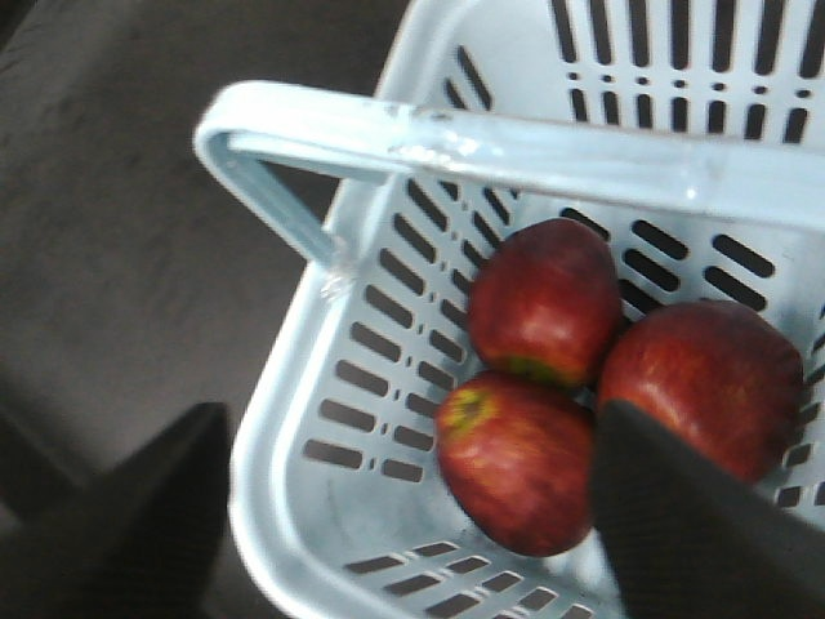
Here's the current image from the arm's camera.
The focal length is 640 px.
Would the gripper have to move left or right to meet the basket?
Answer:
Right
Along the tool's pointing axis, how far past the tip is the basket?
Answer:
0.4 inches
